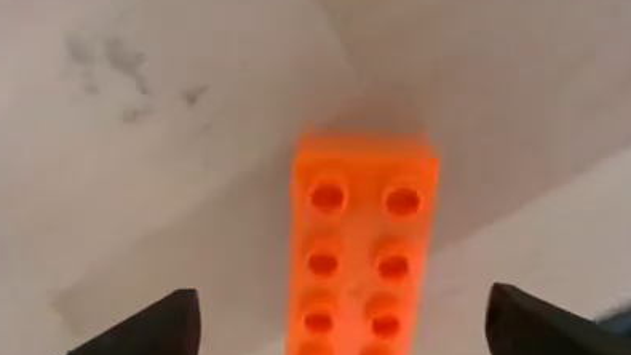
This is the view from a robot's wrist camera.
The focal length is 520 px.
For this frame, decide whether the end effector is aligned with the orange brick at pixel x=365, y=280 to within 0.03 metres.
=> yes
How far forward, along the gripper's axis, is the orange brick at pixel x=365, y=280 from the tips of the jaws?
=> 0.030 metres
